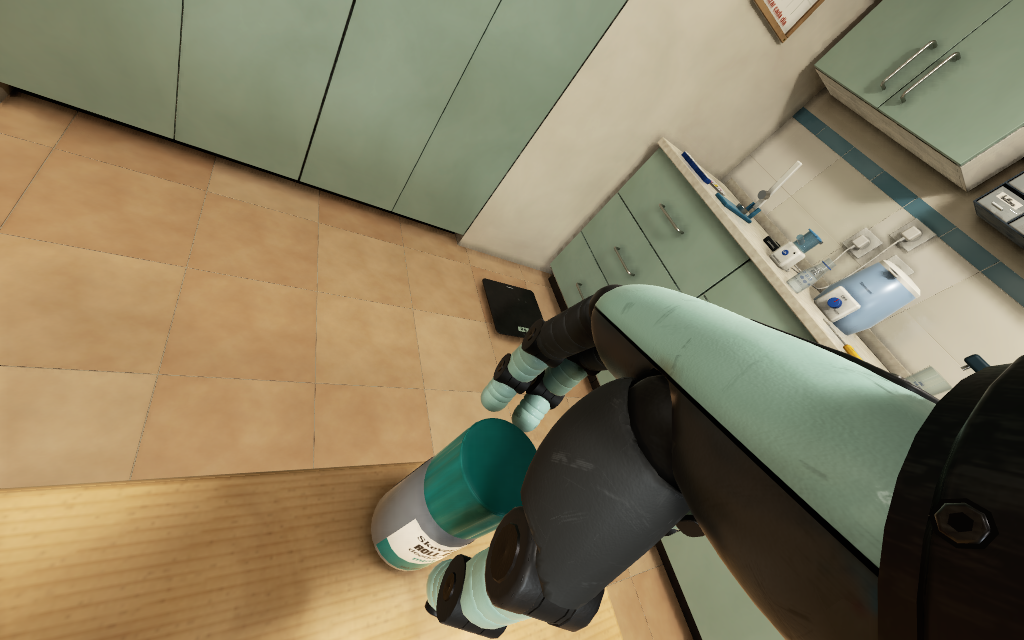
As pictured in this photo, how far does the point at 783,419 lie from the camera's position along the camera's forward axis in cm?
5.2

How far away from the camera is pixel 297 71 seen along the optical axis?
1.119 meters

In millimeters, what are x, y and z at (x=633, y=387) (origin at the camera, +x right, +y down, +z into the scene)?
(25, 14, 80)

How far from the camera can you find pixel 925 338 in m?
1.282

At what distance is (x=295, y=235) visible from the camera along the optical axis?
1.310m

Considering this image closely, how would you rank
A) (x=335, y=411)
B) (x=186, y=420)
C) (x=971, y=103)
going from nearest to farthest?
(x=186, y=420)
(x=335, y=411)
(x=971, y=103)

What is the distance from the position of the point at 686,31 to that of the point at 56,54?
1.753 meters

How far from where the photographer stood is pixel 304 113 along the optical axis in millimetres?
1211

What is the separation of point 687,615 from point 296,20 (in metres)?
2.113

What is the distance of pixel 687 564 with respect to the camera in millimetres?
1258

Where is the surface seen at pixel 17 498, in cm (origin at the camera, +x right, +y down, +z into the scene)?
(-17.7, 6.4, 14.1)

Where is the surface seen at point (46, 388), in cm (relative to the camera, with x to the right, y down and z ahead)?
(-88.7, 13.1, 75.1)

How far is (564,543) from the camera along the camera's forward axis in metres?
0.077

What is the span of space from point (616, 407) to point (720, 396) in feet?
0.065

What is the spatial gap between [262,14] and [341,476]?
1.291 metres

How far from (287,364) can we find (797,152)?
81.80 inches

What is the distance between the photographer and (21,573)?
5.20 inches

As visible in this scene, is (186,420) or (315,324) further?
(315,324)

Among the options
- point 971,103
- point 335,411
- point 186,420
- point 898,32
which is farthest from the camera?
point 898,32

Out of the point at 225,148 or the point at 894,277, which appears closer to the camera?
the point at 894,277

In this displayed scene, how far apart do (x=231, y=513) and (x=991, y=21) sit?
78.78 inches

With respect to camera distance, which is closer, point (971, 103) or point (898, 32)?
point (971, 103)

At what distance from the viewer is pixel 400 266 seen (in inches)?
59.61
